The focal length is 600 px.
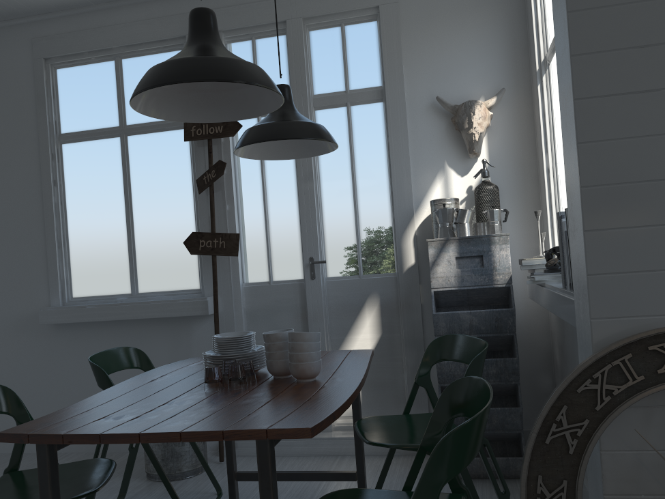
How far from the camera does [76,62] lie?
513 cm

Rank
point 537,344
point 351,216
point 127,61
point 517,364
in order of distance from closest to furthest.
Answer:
point 517,364, point 537,344, point 351,216, point 127,61

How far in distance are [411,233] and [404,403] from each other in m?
1.28

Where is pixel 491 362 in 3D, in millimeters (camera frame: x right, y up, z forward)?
(970, -691, 3669)

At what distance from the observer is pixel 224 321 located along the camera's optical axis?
4774mm

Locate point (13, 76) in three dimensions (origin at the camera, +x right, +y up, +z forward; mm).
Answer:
(-2712, 1475, 5204)

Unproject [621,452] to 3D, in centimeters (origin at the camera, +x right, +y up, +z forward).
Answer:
(97, -68, 200)

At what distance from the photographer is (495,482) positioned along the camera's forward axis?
106 inches

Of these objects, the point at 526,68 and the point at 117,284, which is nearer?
the point at 526,68

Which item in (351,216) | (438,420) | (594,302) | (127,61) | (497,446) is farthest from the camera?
(127,61)

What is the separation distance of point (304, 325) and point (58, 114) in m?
2.77

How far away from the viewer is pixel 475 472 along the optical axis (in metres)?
3.72

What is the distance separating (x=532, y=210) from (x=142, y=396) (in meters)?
2.99

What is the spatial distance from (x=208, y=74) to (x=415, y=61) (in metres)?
2.54

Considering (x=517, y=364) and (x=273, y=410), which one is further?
(x=517, y=364)

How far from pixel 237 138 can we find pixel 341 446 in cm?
250

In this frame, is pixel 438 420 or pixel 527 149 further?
pixel 527 149

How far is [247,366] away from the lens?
9490 millimetres

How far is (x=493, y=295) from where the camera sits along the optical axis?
3840mm

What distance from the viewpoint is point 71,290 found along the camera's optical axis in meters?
5.14

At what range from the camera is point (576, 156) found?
6.74 ft

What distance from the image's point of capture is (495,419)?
369 centimetres

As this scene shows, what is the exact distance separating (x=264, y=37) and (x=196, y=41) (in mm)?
2394
